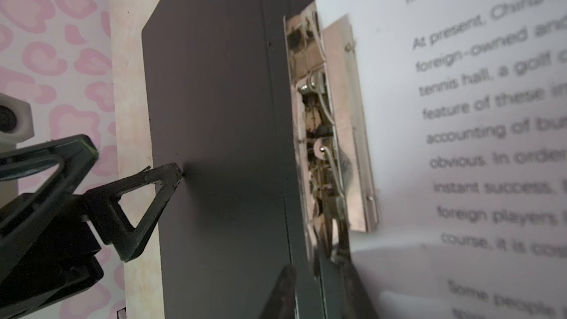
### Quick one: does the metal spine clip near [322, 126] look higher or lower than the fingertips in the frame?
Higher.

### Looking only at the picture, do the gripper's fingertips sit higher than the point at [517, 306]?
Yes.

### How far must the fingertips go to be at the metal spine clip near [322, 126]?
2.1 inches.

